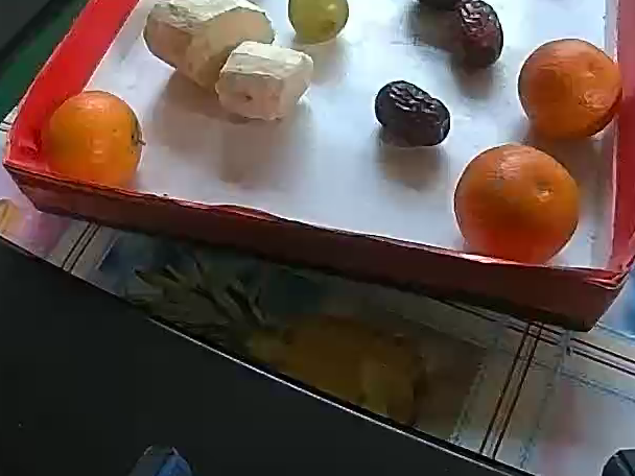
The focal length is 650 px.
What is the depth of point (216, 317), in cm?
19.3
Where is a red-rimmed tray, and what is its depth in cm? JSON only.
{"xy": [312, 188], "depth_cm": 21.0}
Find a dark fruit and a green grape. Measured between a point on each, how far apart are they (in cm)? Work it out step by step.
Dark fruit: at (405, 113), depth ≈ 20.7 cm
Green grape: at (319, 9), depth ≈ 22.4 cm
Gap in the image plane ≈ 5.6 cm
Depth gap = 22.4 − 20.7 = 1.7 cm
Total distance = √(gap in the image plane² + depth gap²) = √(5.6² + 1.7²) = 5.9 cm
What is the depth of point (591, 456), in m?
0.175
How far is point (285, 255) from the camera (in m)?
0.190
